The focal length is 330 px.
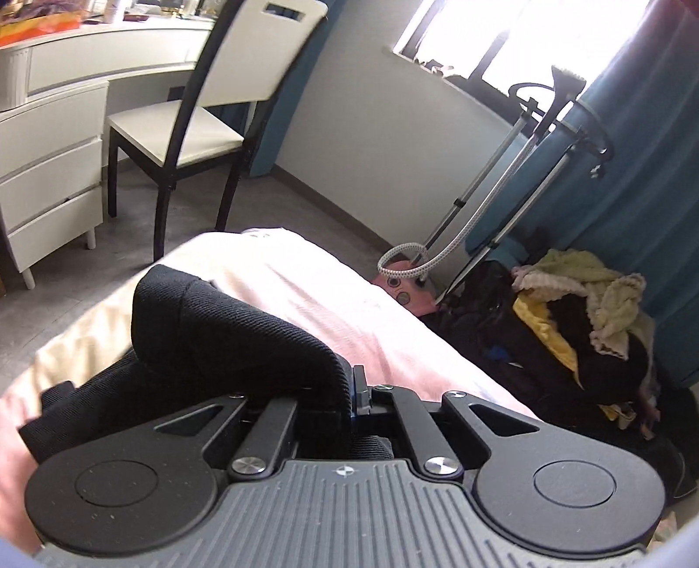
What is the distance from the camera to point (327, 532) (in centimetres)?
4.4

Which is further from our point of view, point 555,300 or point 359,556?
point 555,300

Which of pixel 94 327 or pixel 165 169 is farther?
pixel 165 169

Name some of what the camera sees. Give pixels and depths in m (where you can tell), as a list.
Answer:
- teal curtain [634, 175]
- pink bedsheet [332, 302]: 0.325 m
- black garment [227, 332]

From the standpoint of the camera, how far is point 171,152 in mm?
688

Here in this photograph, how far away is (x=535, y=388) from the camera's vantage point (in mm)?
884

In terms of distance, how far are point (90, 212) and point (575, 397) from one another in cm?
165.4

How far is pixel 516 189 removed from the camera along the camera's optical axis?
0.914 m

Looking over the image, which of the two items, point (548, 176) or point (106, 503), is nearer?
point (106, 503)

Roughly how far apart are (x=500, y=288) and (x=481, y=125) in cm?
65.3

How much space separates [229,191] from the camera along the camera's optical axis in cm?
109.2

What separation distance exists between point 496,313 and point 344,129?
3.321 ft

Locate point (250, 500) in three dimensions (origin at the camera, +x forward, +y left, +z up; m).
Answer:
(0.050, 0.017, -0.038)

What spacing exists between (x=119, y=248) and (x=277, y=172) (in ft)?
3.044

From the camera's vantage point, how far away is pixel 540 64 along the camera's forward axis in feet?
2.952

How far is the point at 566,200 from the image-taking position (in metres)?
1.028

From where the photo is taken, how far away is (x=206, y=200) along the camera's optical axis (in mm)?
1295

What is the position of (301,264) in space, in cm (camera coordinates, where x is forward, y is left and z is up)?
(35.5, 4.8, 3.2)
